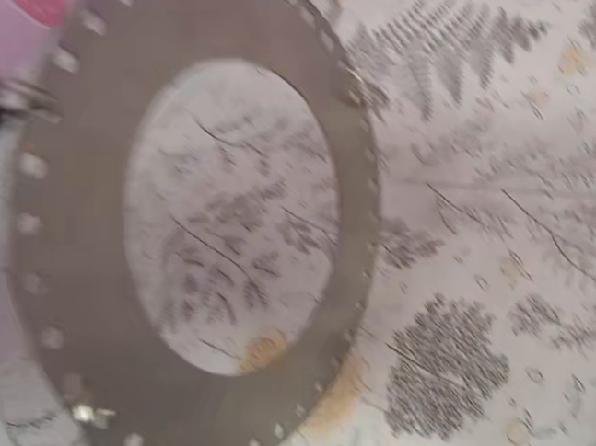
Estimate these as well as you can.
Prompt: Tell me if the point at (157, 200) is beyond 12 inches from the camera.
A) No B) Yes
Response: B

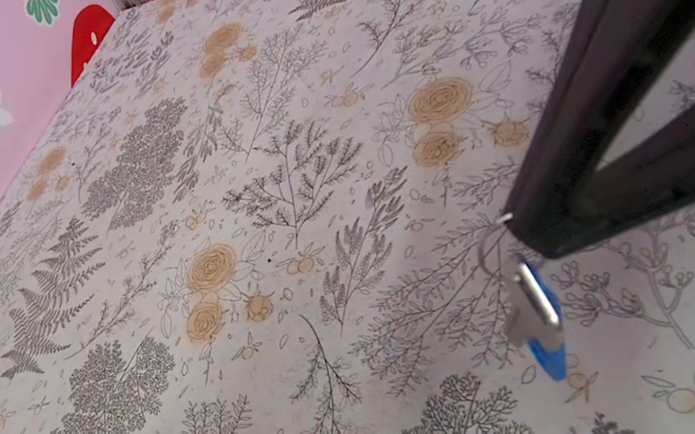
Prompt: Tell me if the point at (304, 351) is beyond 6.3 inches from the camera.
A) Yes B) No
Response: A

